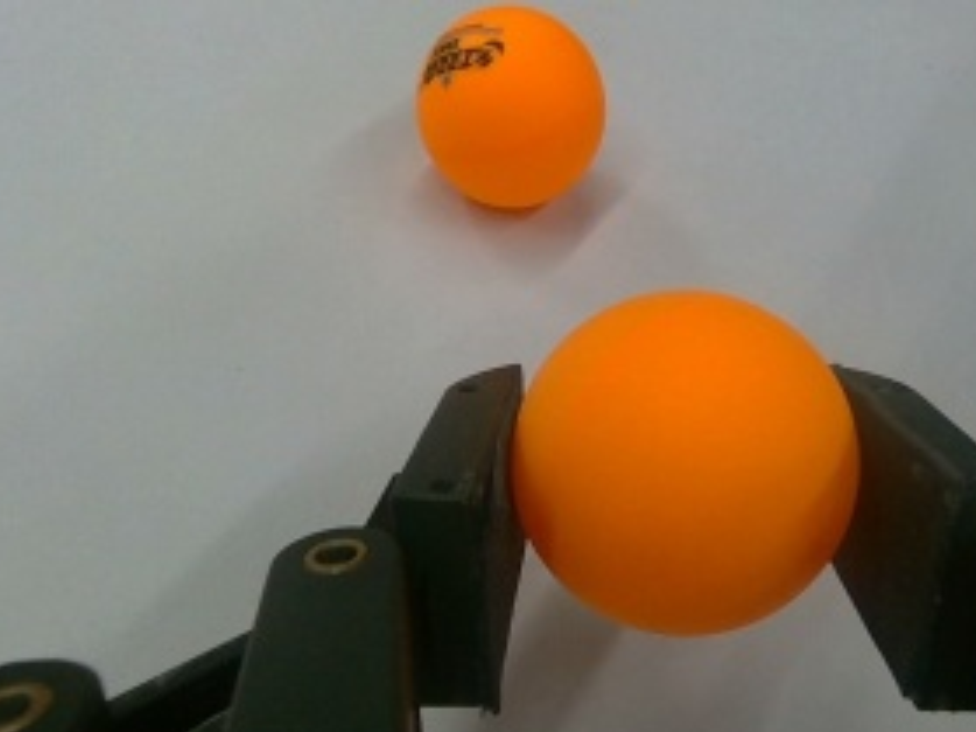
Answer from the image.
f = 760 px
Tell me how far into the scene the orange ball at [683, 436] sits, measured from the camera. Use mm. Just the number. 81
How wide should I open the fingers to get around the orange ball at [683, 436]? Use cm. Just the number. 4.0
